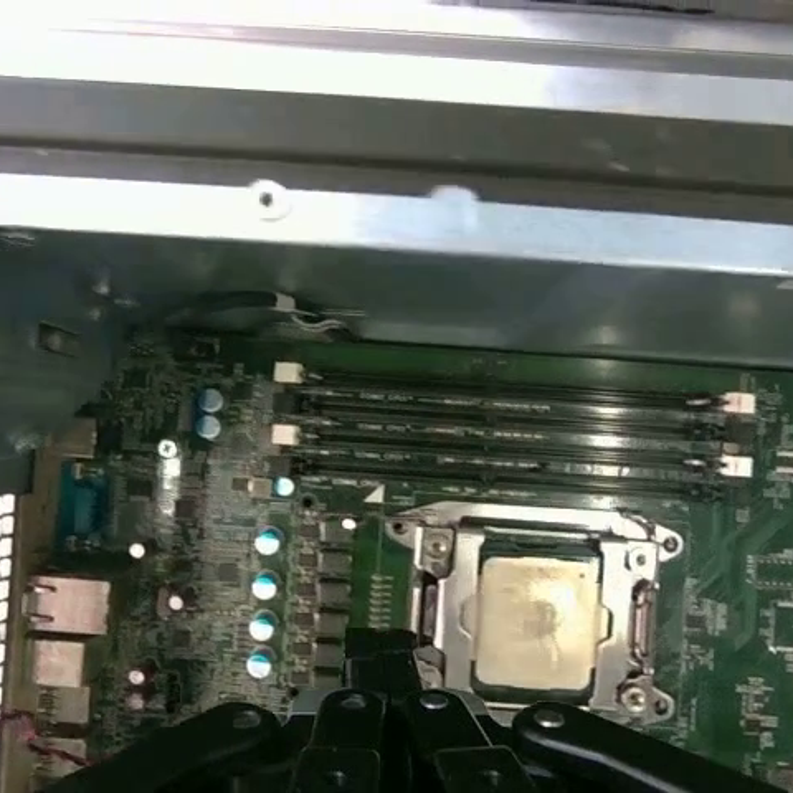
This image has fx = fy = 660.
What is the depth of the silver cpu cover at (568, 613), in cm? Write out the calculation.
Physical span ≈ 8.1 cm
Edges: (413, 605), (654, 618)
Span in the image = sqrt((654 - 413)^2 + (618 - 605)^2) = 241 px
Distance = focal length * physical span / span in the image = 660 * 8.1 / 241 = 22.2 cm
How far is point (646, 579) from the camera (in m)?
0.220
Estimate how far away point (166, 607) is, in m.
0.223
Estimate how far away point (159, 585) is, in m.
0.226
